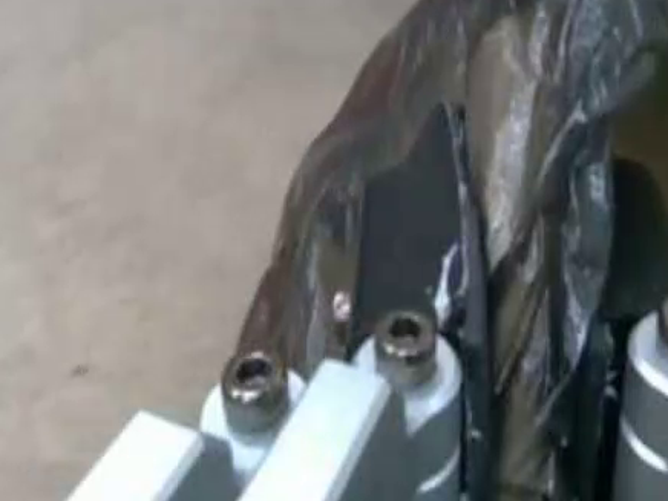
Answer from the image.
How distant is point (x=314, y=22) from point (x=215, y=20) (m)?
Looks like 0.101 m.
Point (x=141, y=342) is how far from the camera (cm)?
57.5 cm, roughly.
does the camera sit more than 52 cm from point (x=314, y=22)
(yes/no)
yes
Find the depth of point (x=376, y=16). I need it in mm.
Somewhere near 799 mm.
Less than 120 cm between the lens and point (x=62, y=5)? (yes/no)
yes
